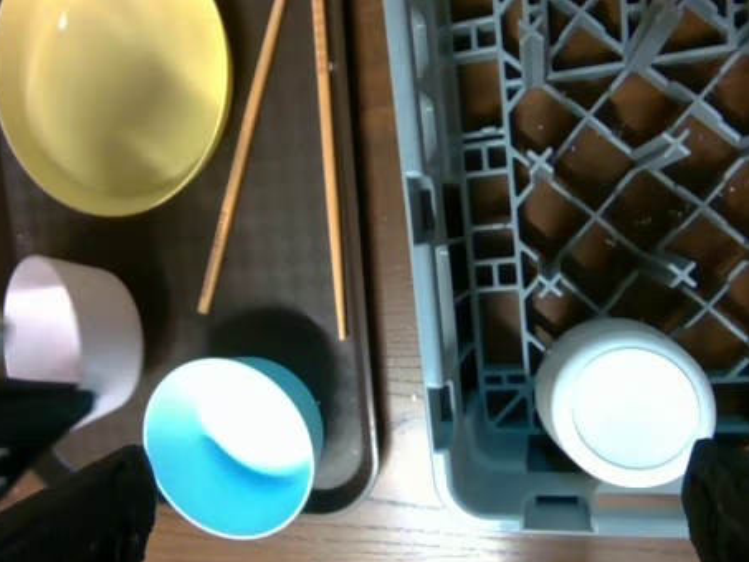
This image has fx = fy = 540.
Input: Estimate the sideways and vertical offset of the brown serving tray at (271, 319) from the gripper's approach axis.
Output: To line the gripper up with the brown serving tray at (271, 319) in its own frame, it should move 0.094 metres left and 0.097 metres down.
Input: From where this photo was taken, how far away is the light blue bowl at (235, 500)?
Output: Approximately 0.359 metres.
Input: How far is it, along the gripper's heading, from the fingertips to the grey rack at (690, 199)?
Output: Still 0.206 metres.
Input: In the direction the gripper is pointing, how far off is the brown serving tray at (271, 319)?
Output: The brown serving tray: 0.251 metres.
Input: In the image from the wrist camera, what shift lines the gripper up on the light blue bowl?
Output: The offset is 0.117 metres left and 0.205 metres down.
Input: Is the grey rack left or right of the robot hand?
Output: Right, judging by the image.
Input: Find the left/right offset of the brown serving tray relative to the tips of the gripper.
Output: It comes to 0.094 metres left.
